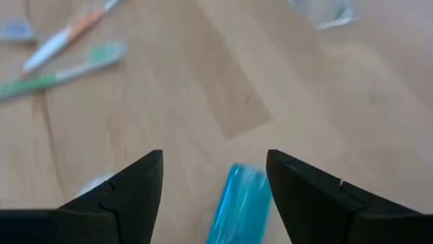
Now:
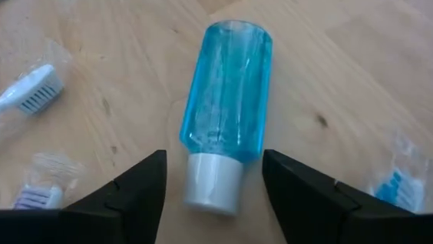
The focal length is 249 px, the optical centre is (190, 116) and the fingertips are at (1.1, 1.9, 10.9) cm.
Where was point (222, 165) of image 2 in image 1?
out of view
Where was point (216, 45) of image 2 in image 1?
[231, 185]
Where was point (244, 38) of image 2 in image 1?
[247, 180]
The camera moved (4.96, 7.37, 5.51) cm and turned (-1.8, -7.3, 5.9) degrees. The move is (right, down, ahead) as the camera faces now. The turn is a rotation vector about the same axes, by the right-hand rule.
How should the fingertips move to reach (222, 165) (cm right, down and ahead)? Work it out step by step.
Match in image 1: out of view, so can't triangulate
Estimated depth ≈ 10.0 cm
Right of the camera = (x − centre x) × depth / focal length = (222 − 190) × 10.0 / 249 = 1.3 cm
Down from the camera = (y − centre y) × depth / focal length = (165 − 116) × 10.0 / 249 = 2.0 cm
Offset = (right, down, depth) − fingertips = (1.3, 2.0, 10.0) − (1.1, 1.9, 10.9) = (0.2, 0.1, -0.9) cm
Between the fingers? yes
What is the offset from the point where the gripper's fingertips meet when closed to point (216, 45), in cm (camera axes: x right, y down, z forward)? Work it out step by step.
Match in image 1: (231, 185)
Lens distortion: small
With the camera's turn undone = (231, 185) rotated by (1.8, 7.3, -5.9) degrees = (271, 172)
Shift in y = 172 − 45 = 127 px
Pixels from centre = 172 − 116 = 56 px
Depth = (focal length × move down − pixels from centre × move ahead) / shift = (249 × 7.37 − 56 × 5.51) / 127 = (1835.13 − 308.56) / 127 = 1526.57 / 127 = 12.0 cm
Right of the camera = (x − centre x) × depth / focal length = (216 − 190) × 12.0 / 249 = 1.3 cm
Down from the camera = (y − centre y) × depth / focal length = (45 − 116) × 12.0 / 249 = -3.4 cm
Offset = (right, down, depth) − fingertips = (1.3, -3.4, 12.0) − (1.1, 1.9, 10.9) = (0.2, -5.3, 1.1) cm
Between the fingers? no
